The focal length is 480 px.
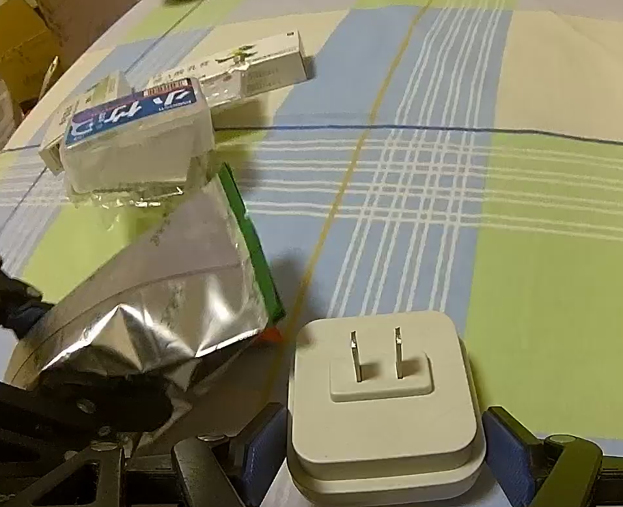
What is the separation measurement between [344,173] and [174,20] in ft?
1.26

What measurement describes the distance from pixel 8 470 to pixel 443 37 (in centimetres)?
37.0

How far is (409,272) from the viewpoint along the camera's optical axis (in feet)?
0.71

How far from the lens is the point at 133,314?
0.15 metres

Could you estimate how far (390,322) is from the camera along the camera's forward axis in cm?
14.4

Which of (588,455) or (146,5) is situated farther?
(146,5)

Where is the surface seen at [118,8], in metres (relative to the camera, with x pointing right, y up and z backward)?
(-0.586, 0.717, -1.221)

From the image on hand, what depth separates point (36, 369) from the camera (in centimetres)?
14.7

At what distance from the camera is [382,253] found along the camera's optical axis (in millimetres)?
227

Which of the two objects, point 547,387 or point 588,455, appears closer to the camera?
point 588,455

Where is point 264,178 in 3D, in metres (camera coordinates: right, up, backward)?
(-0.028, 0.044, -0.284)

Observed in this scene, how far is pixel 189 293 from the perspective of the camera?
15.8 cm

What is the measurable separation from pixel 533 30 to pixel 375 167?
19.2 cm

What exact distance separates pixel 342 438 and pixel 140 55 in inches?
18.83

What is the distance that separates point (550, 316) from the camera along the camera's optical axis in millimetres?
183

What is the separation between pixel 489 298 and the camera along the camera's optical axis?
196mm

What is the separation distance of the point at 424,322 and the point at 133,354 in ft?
0.30

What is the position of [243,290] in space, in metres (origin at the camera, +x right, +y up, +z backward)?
(-0.022, -0.012, -0.158)

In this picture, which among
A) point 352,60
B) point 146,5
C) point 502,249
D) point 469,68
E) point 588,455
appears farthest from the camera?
point 146,5

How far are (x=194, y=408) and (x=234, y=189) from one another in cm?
9.4

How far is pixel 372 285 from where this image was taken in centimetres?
21.6

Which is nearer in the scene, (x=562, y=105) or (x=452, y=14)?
(x=562, y=105)

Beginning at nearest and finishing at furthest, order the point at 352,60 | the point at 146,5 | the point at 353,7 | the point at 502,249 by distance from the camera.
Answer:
1. the point at 502,249
2. the point at 352,60
3. the point at 353,7
4. the point at 146,5
